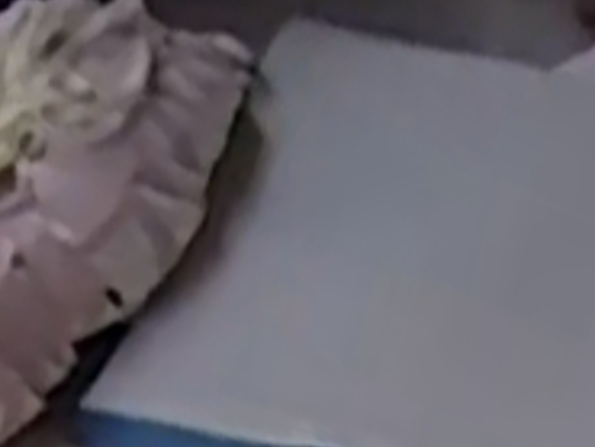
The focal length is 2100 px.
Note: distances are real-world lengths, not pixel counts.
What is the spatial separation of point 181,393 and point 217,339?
0.05 meters

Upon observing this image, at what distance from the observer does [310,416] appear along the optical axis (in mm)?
1582

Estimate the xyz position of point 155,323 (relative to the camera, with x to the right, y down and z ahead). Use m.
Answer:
(-0.094, 0.066, 1.399)

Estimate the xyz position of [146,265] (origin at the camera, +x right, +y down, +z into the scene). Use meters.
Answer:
(-0.094, 0.026, 1.314)

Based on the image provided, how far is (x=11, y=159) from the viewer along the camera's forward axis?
1265 mm

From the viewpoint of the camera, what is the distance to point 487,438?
5.181 ft

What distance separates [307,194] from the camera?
59.73 inches

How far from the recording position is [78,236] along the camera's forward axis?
49.74 inches

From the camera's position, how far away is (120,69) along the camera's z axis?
135.0 cm

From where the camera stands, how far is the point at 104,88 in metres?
1.33

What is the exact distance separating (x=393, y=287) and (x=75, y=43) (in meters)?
0.29

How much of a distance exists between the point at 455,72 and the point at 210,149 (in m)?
0.17

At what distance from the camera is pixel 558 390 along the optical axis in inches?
59.79

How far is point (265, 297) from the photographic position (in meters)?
1.56

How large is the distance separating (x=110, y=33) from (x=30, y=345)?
0.24 m

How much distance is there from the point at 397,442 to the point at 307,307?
0.13m

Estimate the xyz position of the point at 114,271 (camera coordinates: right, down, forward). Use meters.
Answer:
(-0.111, 0.029, 1.279)

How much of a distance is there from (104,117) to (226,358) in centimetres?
19.1
